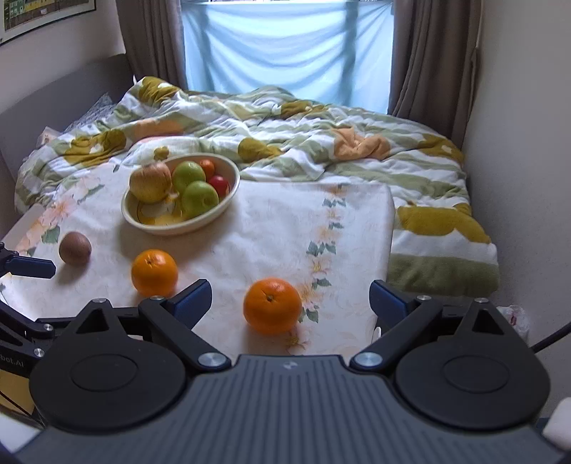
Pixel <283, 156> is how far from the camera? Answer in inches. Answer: 28.7 in
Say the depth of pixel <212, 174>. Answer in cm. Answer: 43.3 cm
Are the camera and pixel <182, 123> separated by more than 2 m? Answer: nope
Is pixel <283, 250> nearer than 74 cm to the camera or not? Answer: yep
